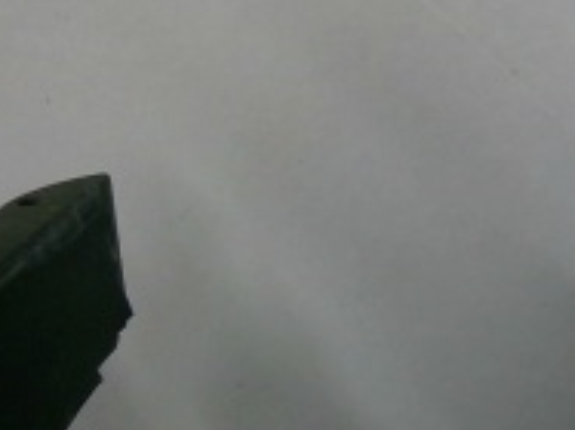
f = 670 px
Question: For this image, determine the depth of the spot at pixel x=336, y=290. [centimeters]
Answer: Approximately 12.3 cm.

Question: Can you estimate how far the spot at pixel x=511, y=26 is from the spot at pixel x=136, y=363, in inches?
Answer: Approximately 3.9 in.

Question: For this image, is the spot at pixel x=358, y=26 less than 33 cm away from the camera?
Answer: Yes.

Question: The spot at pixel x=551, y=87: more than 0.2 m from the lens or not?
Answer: No.

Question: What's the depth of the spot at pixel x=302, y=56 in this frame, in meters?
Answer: Approximately 0.139 m.

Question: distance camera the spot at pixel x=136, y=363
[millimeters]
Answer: Approximately 122 mm.

